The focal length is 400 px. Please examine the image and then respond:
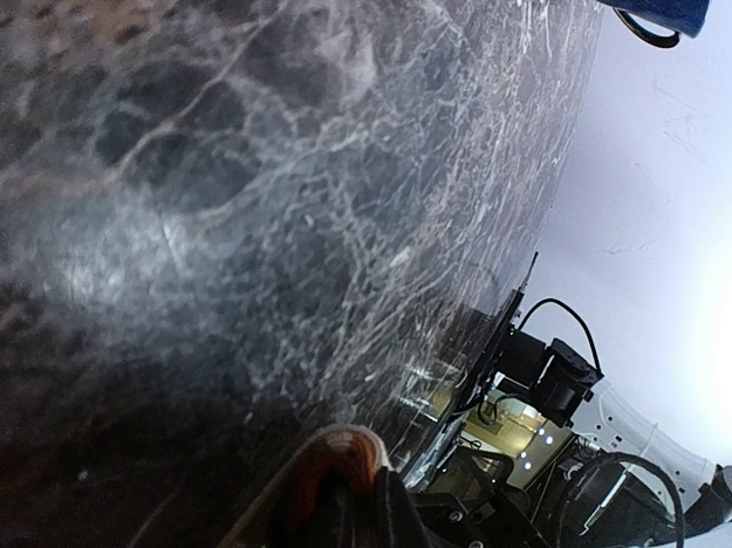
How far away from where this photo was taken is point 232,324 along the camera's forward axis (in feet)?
0.176

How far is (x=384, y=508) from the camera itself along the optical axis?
73 millimetres

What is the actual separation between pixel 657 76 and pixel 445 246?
549mm

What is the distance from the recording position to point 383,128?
66mm

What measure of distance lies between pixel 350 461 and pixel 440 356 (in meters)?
0.131

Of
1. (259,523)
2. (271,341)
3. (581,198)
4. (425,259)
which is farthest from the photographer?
(581,198)

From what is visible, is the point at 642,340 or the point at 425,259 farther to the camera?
the point at 642,340

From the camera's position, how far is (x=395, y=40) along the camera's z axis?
5.7cm

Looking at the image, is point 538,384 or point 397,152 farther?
point 538,384

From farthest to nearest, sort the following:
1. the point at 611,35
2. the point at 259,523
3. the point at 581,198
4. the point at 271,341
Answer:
1. the point at 581,198
2. the point at 611,35
3. the point at 259,523
4. the point at 271,341

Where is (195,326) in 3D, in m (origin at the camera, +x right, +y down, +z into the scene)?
(-0.021, 0.007, 0.047)

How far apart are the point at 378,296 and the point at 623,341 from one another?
713 millimetres

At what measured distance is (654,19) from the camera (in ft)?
0.630

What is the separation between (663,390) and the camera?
0.606 m

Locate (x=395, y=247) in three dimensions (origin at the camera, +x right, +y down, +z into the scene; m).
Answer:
(0.007, -0.006, 0.092)

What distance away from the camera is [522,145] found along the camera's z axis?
17.9cm

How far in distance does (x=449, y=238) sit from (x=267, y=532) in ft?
0.335

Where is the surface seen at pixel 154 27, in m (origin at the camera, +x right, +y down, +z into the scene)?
(-0.018, -0.021, 0.027)

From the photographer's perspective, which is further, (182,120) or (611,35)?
(611,35)

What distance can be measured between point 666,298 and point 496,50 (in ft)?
2.170

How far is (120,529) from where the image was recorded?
46 millimetres

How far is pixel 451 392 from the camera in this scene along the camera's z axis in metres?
0.349

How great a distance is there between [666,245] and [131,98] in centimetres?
69.8
